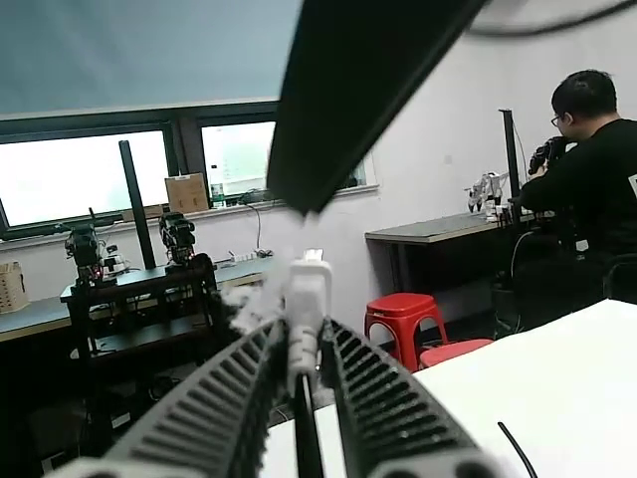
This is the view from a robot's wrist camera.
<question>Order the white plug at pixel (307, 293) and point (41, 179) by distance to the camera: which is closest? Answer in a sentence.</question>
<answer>Looking at the white plug at pixel (307, 293) and point (41, 179), the camera sits closer to the white plug at pixel (307, 293).</answer>
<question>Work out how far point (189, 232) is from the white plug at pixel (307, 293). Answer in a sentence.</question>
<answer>The white plug at pixel (307, 293) lies at a distance from point (189, 232) of about 95 cm.</answer>
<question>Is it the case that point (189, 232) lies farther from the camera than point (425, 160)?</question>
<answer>Nope.</answer>
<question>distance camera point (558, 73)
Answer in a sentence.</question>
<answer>The distance between the lens and point (558, 73) is 228 cm.</answer>
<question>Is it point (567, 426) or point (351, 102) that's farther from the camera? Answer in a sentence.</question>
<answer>Depth comparison of point (567, 426) and point (351, 102): the farther is point (567, 426).</answer>
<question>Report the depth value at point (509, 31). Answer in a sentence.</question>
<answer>In camera coordinates, point (509, 31) has a depth of 218 cm.</answer>
